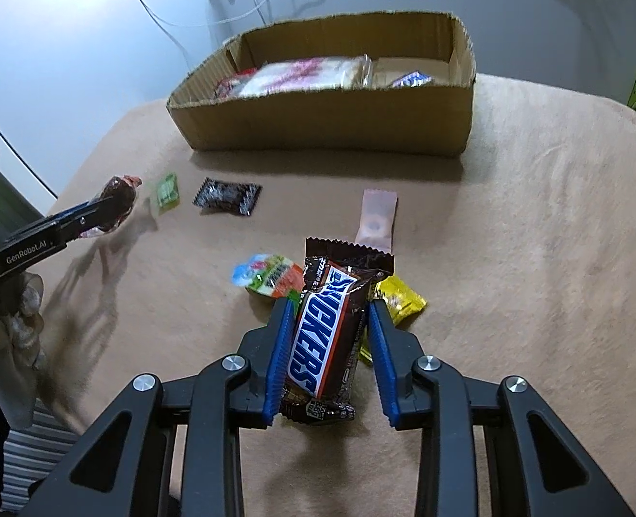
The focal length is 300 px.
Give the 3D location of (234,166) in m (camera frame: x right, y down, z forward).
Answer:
(-0.073, -0.079, 0.244)

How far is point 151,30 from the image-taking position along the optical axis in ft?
1.333

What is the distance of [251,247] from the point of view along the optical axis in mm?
196

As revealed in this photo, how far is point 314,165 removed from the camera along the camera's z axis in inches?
8.69

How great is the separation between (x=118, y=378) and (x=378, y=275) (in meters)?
0.193

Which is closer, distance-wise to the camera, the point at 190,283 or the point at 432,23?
the point at 190,283

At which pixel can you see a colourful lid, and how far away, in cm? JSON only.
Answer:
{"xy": [267, 276], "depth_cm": 15.5}

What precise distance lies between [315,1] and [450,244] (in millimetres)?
680

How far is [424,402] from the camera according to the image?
6.8cm

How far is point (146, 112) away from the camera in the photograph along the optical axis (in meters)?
0.380

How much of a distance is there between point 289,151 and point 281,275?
0.411ft

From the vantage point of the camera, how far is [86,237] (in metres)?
0.255

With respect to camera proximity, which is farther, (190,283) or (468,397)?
(190,283)

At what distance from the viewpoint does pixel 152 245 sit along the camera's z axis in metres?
0.221

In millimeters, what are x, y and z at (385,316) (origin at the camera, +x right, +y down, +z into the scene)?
(24, 21, 105)

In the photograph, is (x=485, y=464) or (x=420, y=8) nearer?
(x=485, y=464)

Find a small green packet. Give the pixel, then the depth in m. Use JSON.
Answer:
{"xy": [167, 189], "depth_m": 0.249}

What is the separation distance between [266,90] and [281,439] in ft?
0.815

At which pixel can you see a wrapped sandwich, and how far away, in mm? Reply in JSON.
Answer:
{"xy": [306, 71], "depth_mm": 226}

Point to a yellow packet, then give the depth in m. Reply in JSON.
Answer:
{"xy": [400, 301], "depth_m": 0.144}

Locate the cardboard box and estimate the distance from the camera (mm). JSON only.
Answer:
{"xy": [325, 119], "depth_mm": 190}

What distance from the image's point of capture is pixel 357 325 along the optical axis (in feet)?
0.375

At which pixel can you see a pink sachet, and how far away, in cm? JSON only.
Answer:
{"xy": [377, 218], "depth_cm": 17.9}
